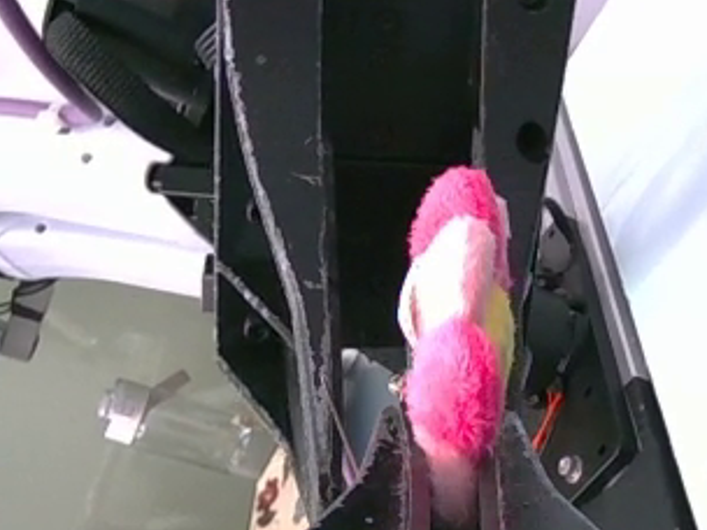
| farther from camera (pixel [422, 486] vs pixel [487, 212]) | pixel [487, 212] |
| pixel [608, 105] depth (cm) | 58.4 |
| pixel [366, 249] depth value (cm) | 22.4 |
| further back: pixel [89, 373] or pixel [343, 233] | pixel [89, 373] |
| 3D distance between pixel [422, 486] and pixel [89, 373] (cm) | 146.4 |
